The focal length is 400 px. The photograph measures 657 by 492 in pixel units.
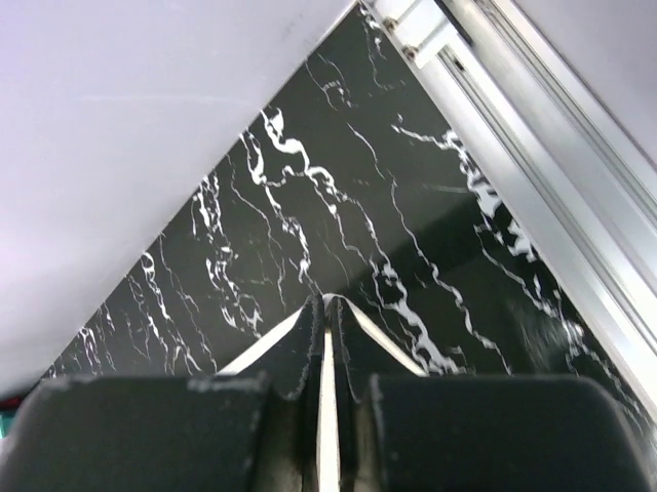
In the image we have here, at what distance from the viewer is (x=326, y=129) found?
0.327m

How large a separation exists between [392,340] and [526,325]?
96mm

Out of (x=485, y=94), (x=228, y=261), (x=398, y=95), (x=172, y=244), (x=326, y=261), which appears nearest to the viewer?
(x=485, y=94)

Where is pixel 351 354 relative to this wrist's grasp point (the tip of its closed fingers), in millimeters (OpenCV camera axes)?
(6, 4, -60)

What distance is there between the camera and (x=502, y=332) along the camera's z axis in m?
0.258

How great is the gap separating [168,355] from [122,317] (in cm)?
11.0

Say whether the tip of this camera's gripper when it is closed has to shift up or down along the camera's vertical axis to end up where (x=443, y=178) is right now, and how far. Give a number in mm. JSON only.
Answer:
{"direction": "up", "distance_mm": 68}

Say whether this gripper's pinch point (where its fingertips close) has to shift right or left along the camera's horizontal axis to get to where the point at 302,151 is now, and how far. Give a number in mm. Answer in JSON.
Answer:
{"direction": "left", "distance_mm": 24}

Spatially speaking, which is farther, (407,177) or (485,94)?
(407,177)

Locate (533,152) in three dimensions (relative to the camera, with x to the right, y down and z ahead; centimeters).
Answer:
(12.3, -6.0, 24.4)

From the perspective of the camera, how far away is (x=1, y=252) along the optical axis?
0.368 meters

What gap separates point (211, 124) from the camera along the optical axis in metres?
0.358

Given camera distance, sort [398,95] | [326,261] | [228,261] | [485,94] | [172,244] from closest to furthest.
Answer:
[485,94] < [398,95] < [326,261] < [228,261] < [172,244]

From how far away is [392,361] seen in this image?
0.279 feet

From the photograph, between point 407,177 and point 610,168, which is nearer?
point 610,168

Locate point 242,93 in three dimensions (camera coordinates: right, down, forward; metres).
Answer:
(-0.077, -0.134, 0.342)

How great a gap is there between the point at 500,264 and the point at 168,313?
0.377 meters

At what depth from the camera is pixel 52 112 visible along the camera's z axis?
0.882 feet

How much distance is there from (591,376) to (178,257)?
0.403m

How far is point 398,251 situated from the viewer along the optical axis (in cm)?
29.7

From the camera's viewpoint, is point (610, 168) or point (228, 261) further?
point (228, 261)

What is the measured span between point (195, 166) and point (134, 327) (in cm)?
25.3

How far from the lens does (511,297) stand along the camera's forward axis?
0.833ft

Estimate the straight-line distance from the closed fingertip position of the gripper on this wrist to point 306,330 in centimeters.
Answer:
4.5

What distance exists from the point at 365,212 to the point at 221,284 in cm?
18.7

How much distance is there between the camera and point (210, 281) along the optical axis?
1.395ft

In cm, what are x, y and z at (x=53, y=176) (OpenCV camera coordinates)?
(-22.4, -5.9, 31.9)
